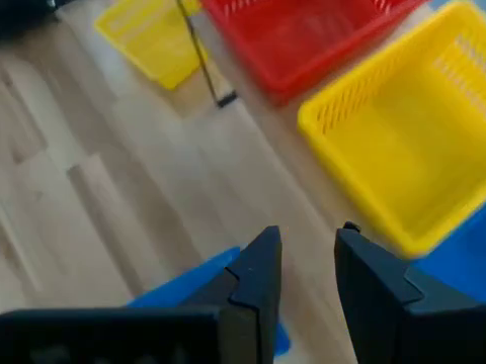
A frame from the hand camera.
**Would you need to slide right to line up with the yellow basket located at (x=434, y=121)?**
Yes.

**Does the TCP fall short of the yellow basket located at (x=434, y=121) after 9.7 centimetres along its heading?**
Yes.

